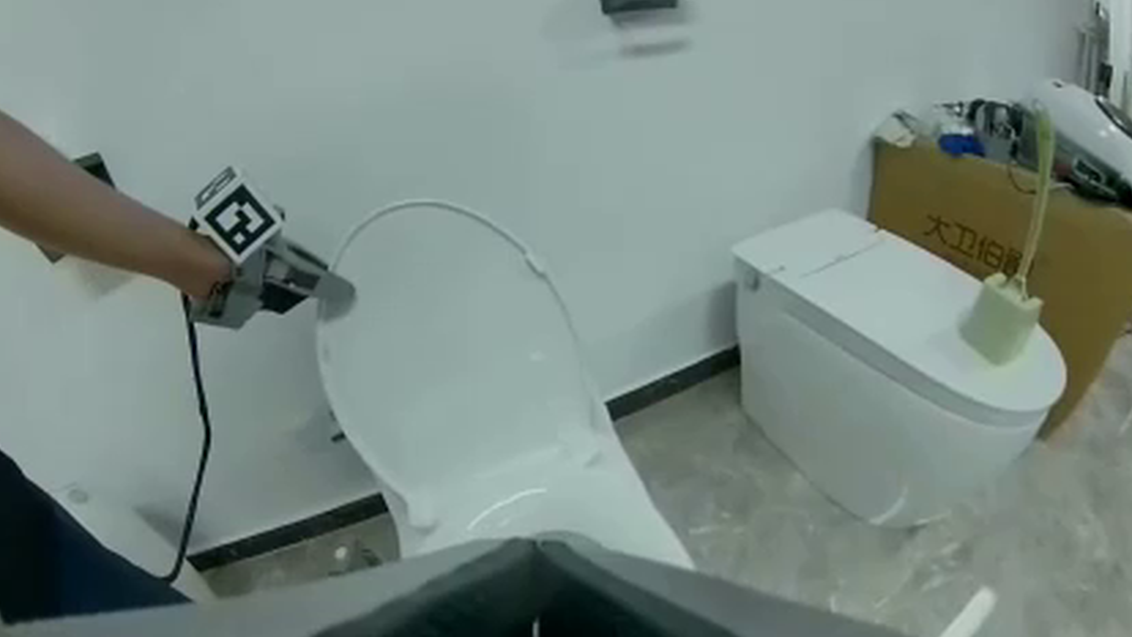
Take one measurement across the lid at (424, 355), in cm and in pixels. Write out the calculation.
Actual span ≈ 35.2 cm
Edges: (329, 397), (558, 298)
Apparent span = √((558 - 329)² + (397 - 298)²) = 249 px
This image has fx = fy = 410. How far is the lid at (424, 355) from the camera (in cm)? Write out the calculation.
Depth = focal length × actual span / apparent span = 410 × 35.2 / 249 = 58.0 cm
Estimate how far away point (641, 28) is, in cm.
70.1
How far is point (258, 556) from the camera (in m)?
1.061
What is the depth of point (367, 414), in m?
0.563
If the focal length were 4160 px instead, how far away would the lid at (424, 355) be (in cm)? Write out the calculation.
Depth = focal length × actual span / apparent span = 4160 × 35.2 / 249 = 588.1 cm
